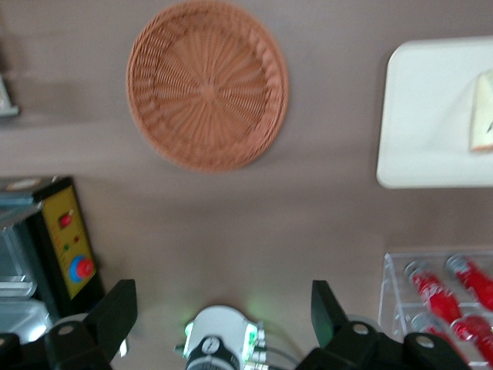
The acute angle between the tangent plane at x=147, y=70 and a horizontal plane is 53°.
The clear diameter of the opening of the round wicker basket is 27 centimetres.
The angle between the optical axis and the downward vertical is 20°.
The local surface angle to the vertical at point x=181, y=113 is 89°.
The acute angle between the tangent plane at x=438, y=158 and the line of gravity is 89°.
